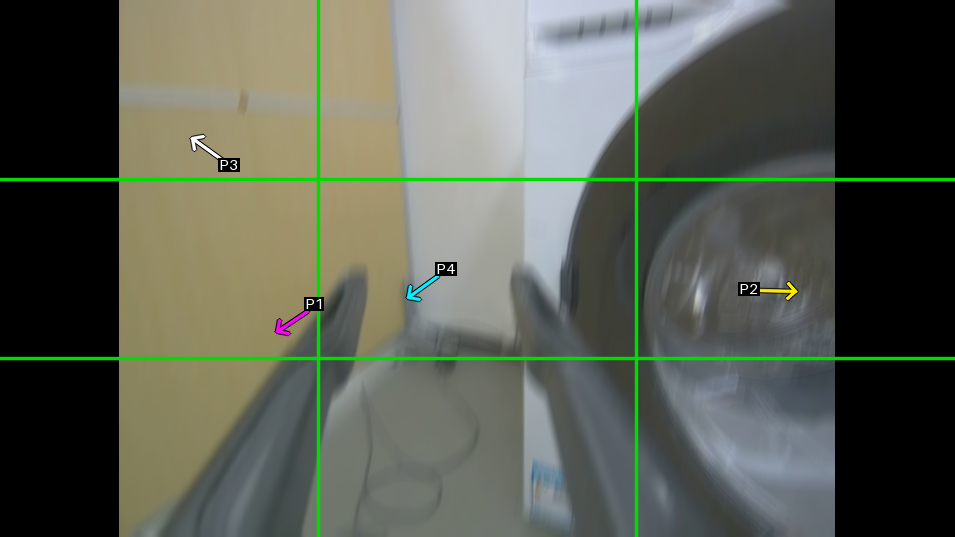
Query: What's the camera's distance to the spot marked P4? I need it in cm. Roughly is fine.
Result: 123
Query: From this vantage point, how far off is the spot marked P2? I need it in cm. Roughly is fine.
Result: 44
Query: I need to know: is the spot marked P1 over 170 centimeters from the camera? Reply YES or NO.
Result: NO
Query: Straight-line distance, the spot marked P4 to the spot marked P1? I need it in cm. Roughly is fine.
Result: 49
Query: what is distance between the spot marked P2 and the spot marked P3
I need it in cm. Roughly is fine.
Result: 90
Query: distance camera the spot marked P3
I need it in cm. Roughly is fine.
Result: 57
